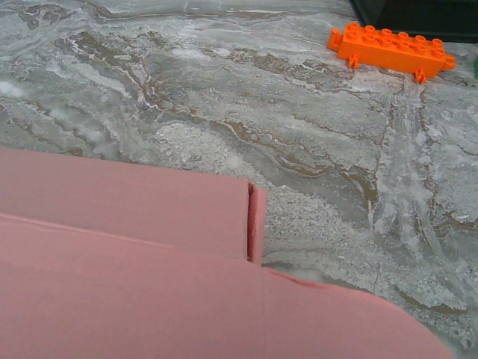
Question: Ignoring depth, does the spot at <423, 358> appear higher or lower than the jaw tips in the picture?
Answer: Lower

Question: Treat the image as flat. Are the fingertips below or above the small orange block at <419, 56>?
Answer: Below

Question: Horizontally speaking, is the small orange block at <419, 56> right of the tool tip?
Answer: Yes

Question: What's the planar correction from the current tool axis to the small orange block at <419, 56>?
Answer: 6.6 in to the right, 2.4 in up

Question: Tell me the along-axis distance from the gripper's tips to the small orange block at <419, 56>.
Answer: About 8.7 in

